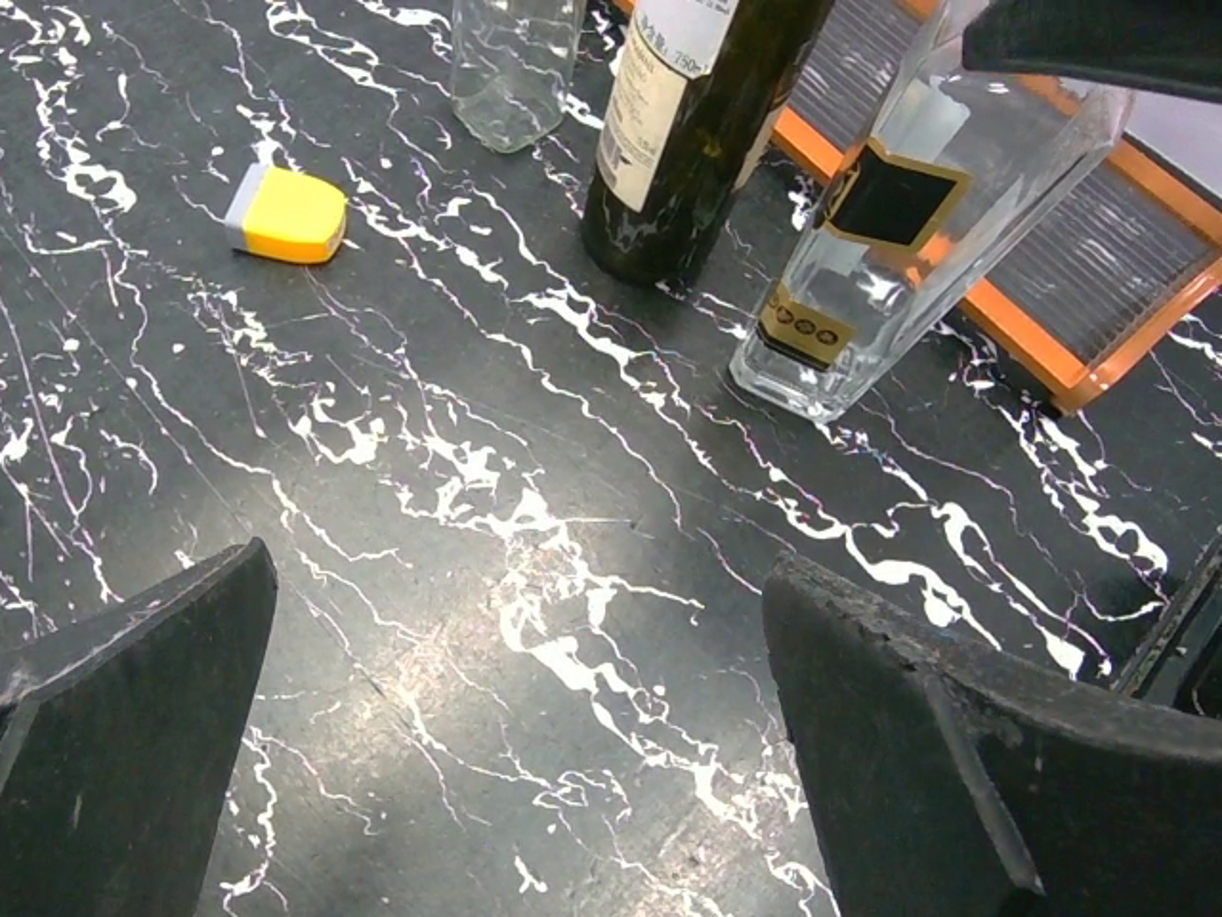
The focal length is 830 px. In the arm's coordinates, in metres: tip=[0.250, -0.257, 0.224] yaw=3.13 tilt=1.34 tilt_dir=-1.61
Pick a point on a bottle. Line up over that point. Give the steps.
Bottle: at (711, 58)
Going straight down, the gripper lands at: (450, 737)
Error right in the picture ≈ 0.081 m
Error up in the picture ≈ 0.229 m
Picture right, in the arm's axes = (cos(yaw), sin(yaw)) = (cos(3.13), sin(3.13)) = (-1.000, 0.012)
Picture up, in the arm's axes = (-sin(yaw), cos(yaw)) = (-0.012, -1.000)
Move = error right * picture right + error up * picture up = 0.081 * (-1.000, 0.012) + 0.229 * (-0.012, -1.000) = (-0.084, -0.228) m
New position = tip + move = (0.250, -0.257) + (-0.084, -0.228) = (0.166, -0.485) m
Length of the move = sqrt((-0.084)^2 + (-0.228)^2) = 0.243 m
Already lined up (within 0.02 m)? 0.243 >= 0.02, so no
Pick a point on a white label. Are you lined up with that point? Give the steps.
White label: at (650, 86)
Going straight down, the gripper lands at: (450, 737)
Error right in the picture ≈ 0.065 m
Error up in the picture ≈ 0.241 m
Picture right, in the arm's axes = (cos(yaw), sin(yaw)) = (cos(3.13), sin(3.13)) = (-1.000, 0.012)
Picture up, in the arm's axes = (-sin(yaw), cos(yaw)) = (-0.012, -1.000)
Move = error right * picture right + error up * picture up = 0.065 * (-1.000, 0.012) + 0.241 * (-0.012, -1.000) = (-0.068, -0.240) m
New position = tip + move = (0.250, -0.257) + (-0.068, -0.240) = (0.182, -0.497) m
Length of the move = sqrt((-0.068)^2 + (-0.240)^2) = 0.249 m
Lined up (within 0.02 m)? 0.249 >= 0.02, so no
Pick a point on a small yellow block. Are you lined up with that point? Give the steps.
Small yellow block: at (289, 209)
Going straight down, the gripper lands at: (450, 737)
Error right in the picture ≈ -0.093 m
Error up in the picture ≈ 0.245 m
Picture right, in the arm's axes = (cos(yaw), sin(yaw)) = (cos(3.13), sin(3.13)) = (-1.000, 0.012)
Picture up, in the arm's axes = (-sin(yaw), cos(yaw)) = (-0.012, -1.000)
Move = error right * picture right + error up * picture up = -0.093 * (-1.000, 0.012) + 0.245 * (-0.012, -1.000) = (0.090, -0.246) m
New position = tip + move = (0.250, -0.257) + (0.090, -0.246) = (0.340, -0.503) m
Length of the move = sqrt(0.090^2 + (-0.246)^2) = 0.262 m
Lined up (within 0.02 m)? 0.262 >= 0.02, so no
